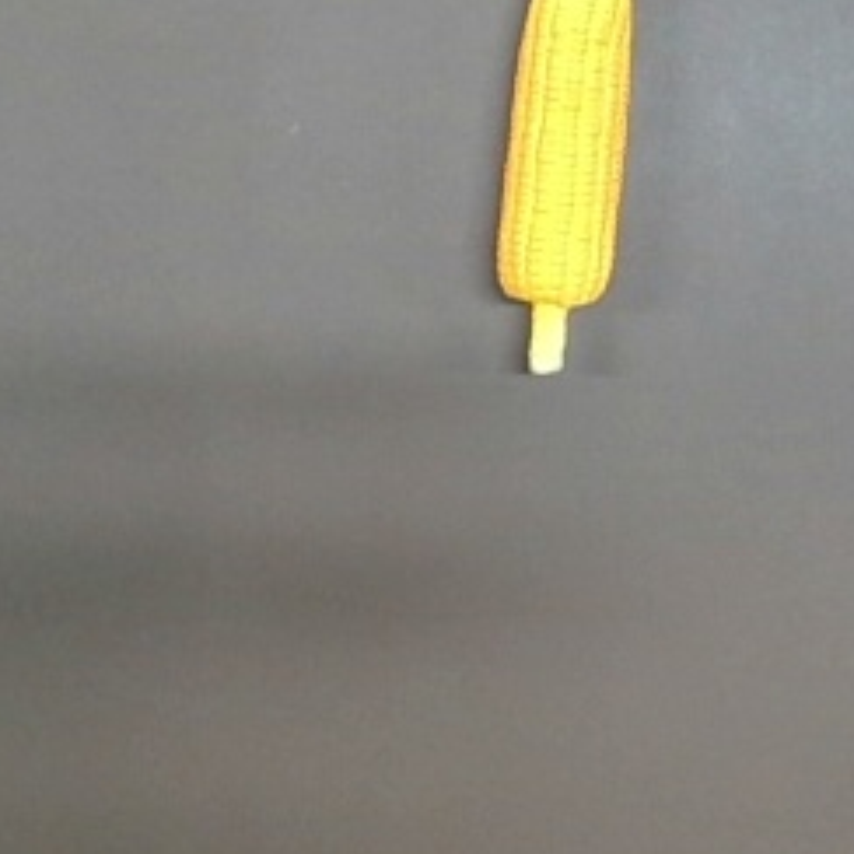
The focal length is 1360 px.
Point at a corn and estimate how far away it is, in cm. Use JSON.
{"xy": [558, 197], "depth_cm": 55.0}
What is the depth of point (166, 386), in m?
0.605
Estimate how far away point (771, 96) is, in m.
0.584
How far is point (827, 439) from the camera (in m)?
0.605
